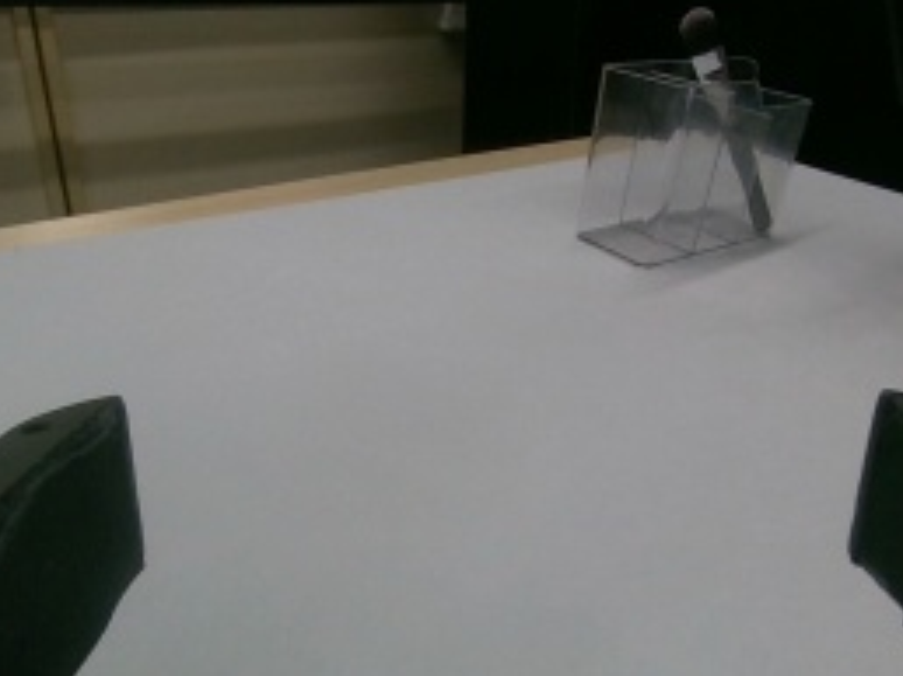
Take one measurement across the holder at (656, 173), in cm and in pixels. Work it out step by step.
True size ≈ 9.6 cm
Opposite edges: (678, 257), (707, 84)
Size in the image = √((707 - 678)² + (257 - 84)²) = 175 px
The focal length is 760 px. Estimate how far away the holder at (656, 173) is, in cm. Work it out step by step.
Distance = focal length · true size / size in the image = 760 · 9.6 / 175 = 41.7 cm
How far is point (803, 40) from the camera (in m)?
0.92
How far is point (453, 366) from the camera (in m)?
0.33
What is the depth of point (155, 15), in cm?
139.0
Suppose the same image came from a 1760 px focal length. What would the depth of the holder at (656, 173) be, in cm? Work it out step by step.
Distance = focal length · true size / size in the image = 1760 · 9.6 / 175 = 96.5 cm
